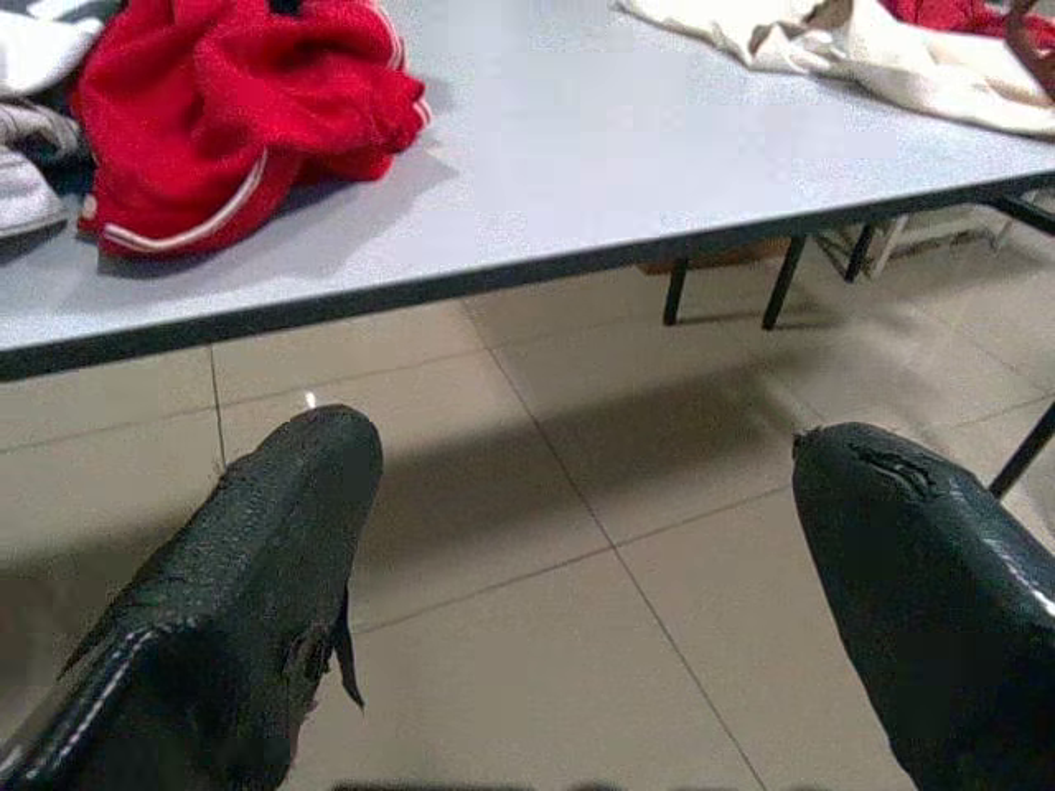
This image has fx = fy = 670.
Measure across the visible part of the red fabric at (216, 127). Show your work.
Real size ~ 18.8 cm
Endpoints: (84, 127), (421, 127)
Size in the image = 421 - 84 = 337 px
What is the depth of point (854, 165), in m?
0.456
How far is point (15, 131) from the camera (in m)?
0.290
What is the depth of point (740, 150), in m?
0.461
